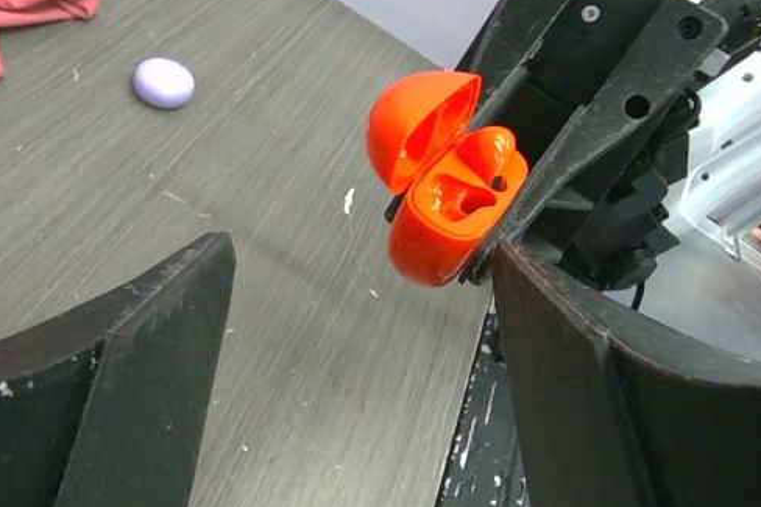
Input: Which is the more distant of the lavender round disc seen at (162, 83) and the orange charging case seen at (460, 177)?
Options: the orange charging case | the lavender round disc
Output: the lavender round disc
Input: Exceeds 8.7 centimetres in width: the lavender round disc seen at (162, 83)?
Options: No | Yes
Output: No
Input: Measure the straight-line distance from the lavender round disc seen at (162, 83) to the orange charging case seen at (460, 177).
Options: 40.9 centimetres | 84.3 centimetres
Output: 40.9 centimetres
